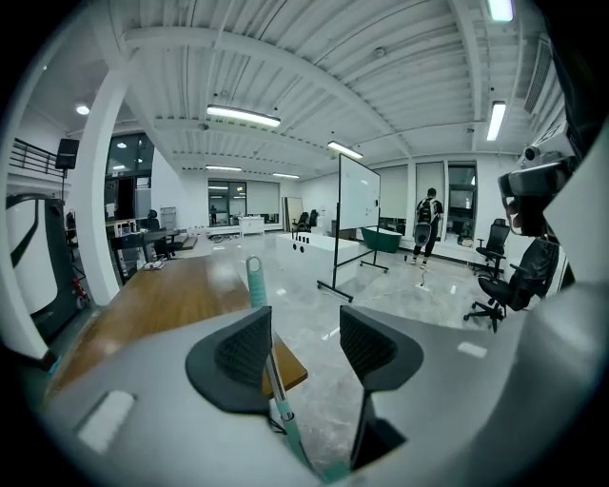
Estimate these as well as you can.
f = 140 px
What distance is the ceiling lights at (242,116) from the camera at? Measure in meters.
1.64

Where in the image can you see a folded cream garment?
folded cream garment not found

